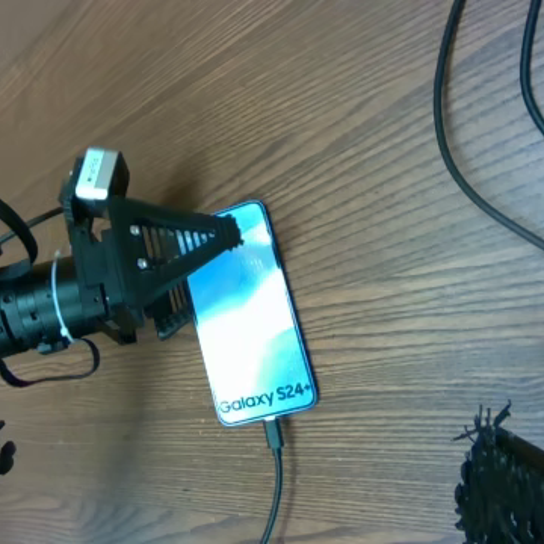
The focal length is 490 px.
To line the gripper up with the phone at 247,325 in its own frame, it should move 1 cm to the right and 13 cm down.
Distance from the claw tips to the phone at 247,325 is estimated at 29 cm.
